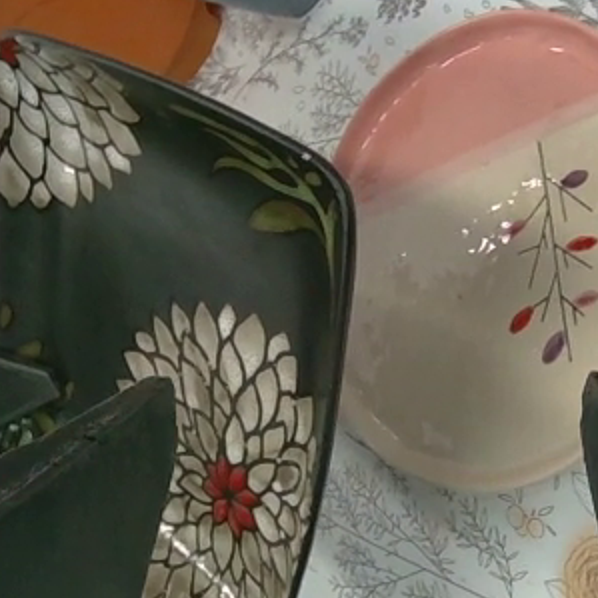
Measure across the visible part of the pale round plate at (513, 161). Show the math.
Actual span ~ 20.2 cm
Edge pixels: (509, 12), (521, 484)
Span in pixels = sqrt((521 - 509)**2 + (484 - 12)**2) = 472 px
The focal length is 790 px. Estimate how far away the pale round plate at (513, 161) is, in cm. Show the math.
Depth = focal length * actual span / span in pixels = 790 * 20.2 / 472 = 33.8 cm
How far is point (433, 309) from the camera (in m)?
0.37
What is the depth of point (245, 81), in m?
0.51
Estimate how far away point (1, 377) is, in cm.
33.4
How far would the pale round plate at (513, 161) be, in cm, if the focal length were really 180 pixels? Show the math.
Depth = focal length * actual span / span in pixels = 180 * 20.2 / 472 = 7.7 cm
